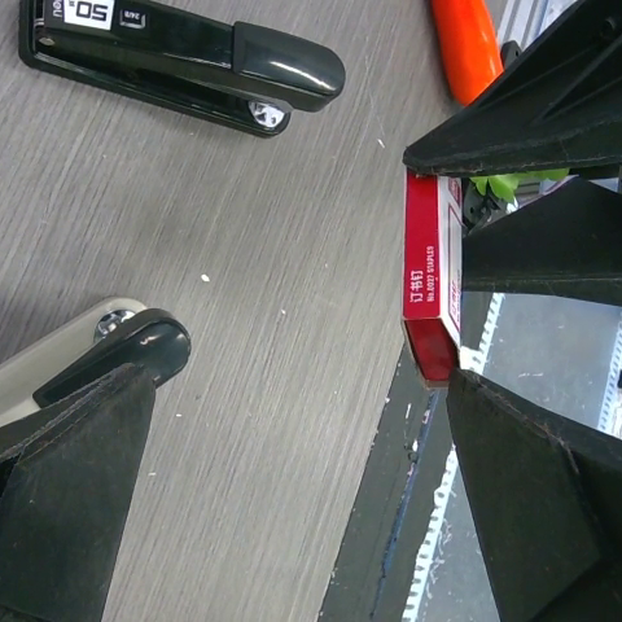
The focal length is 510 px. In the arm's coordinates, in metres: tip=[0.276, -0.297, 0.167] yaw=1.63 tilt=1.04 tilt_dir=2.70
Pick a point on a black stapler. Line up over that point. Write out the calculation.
Black stapler: at (240, 77)
Where the gripper would land: (170, 353)
Gap right in the picture ~ 0.041 m
Gap up in the picture ~ 0.131 m
Picture right, in the arm's axes = (cos(yaw), sin(yaw)) = (cos(1.63), sin(1.63)) = (-0.059, 0.998)
Picture up, in the arm's axes = (-sin(yaw), cos(yaw)) = (-0.998, -0.059)
Move = gap right * picture right + gap up * picture up = 0.041 * (-0.059, 0.998) + 0.131 * (-0.998, -0.059) = (-0.133, 0.033) m
Goal = tip + move = (0.276, -0.297) + (-0.133, 0.033) = (0.143, -0.264) m
Length of the move = sqrt((-0.133)**2 + 0.033**2) = 0.137 m
Lined up before the move (within 0.02 m)? 0.137 >= 0.02, so no
